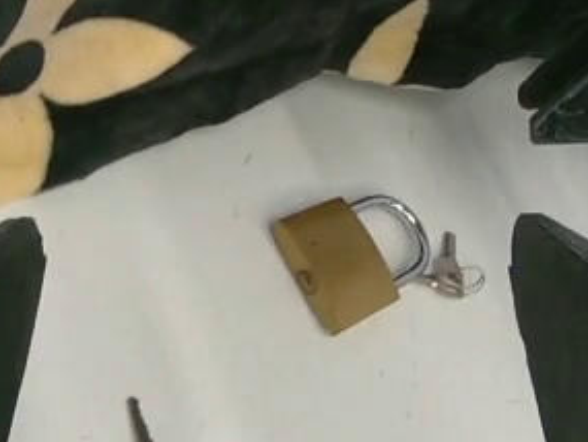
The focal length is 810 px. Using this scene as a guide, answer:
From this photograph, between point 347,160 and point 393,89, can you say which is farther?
point 393,89

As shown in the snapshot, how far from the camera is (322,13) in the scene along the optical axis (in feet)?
1.37

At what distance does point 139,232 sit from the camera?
397 millimetres

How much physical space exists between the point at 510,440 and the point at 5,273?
0.40 metres

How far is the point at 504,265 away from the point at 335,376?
6.59 inches

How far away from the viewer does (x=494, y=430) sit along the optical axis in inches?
18.36

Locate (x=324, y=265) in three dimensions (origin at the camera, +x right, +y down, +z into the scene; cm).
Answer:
(1.6, 2.2, 43.1)

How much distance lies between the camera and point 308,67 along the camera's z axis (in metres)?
0.46

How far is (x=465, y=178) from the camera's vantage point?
1.807 ft

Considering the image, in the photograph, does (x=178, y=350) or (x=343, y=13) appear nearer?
(x=178, y=350)

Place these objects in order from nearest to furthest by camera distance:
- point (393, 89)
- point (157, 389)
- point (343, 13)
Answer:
point (157, 389) → point (343, 13) → point (393, 89)

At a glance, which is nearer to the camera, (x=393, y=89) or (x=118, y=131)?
(x=118, y=131)

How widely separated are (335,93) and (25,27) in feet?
0.71

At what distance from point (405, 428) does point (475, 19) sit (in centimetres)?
24.0

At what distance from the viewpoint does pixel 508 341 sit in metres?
0.50

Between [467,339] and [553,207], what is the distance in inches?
6.19

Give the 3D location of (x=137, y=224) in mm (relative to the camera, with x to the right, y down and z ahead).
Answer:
(-77, 1, 398)

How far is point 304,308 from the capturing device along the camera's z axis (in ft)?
1.41

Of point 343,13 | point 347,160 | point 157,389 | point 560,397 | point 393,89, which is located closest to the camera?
point 560,397

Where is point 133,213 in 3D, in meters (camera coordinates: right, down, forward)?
(-0.079, -0.004, 0.399)

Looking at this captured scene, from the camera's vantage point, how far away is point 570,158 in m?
0.63

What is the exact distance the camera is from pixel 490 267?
0.52 metres

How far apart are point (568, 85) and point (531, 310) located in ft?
0.88
